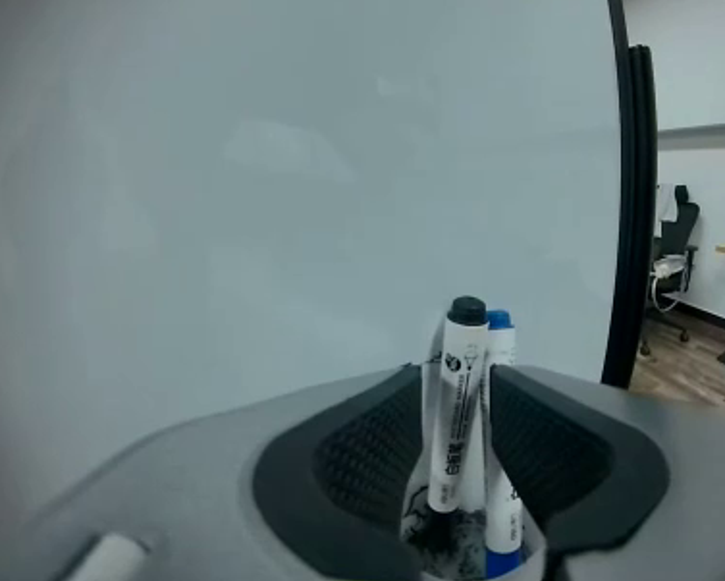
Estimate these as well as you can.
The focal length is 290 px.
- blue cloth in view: no
- camera-to-black-capped white marker distance: 10.9 cm
- depth of point [575, 159]: 12.1 cm
- point [504, 271] camera depth: 12.7 cm
